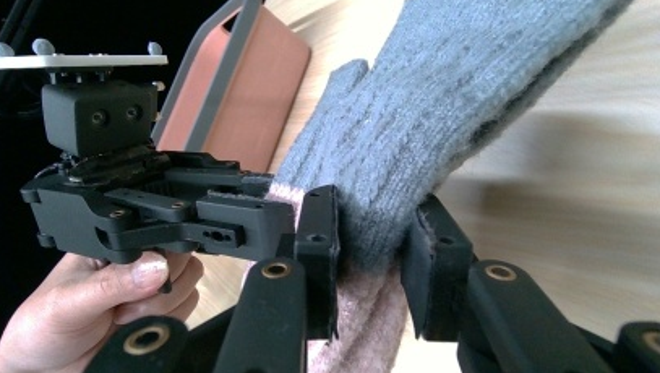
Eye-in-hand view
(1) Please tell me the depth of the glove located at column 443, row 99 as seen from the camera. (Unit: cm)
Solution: I'd estimate 8.7 centimeters.
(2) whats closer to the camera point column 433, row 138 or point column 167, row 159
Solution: That's point column 433, row 138.
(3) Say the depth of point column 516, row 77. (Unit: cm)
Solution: 8.2 centimeters.
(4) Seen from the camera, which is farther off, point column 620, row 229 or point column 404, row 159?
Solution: Point column 620, row 229 is further away.
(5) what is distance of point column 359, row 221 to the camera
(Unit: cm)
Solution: Around 9.3 centimeters.
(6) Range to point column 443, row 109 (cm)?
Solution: 8.6 centimeters or so.
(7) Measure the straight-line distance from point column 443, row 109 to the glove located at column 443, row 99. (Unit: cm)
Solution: roughly 0.3 centimeters
